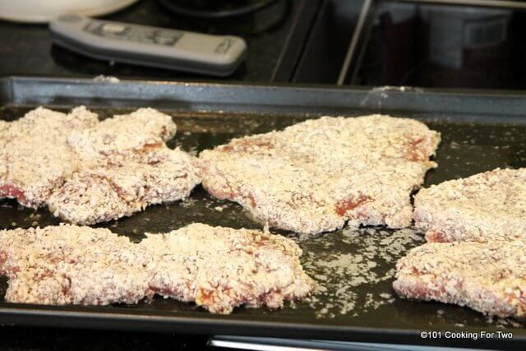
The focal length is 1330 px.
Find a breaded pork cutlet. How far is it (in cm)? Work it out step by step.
Pixel: (325, 173)
Opposite edges: (203, 181), (435, 164)
Size in the image = sqrt((435 - 203)^2 + (181 - 164)^2) = 233 px
Real size ≈ 14.5 cm
Distance = focal length * real size / size in the image = 1330 * 14.5 / 233 = 82.8 cm
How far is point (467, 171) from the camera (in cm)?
84.6
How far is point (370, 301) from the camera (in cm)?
74.4
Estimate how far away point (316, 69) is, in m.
1.05
